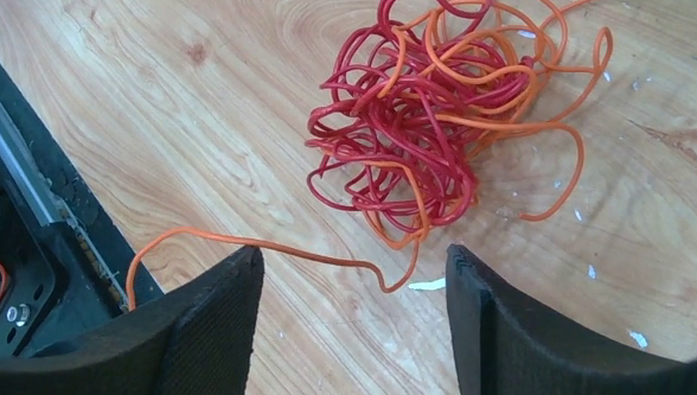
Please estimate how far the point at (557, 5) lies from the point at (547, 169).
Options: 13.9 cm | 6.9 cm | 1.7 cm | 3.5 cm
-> 6.9 cm
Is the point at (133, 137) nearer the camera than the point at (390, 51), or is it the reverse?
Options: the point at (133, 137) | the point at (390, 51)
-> the point at (390, 51)
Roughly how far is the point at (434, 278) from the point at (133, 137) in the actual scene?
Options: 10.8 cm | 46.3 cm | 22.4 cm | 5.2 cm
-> 22.4 cm
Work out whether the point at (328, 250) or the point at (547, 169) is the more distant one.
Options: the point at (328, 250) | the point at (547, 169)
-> the point at (328, 250)
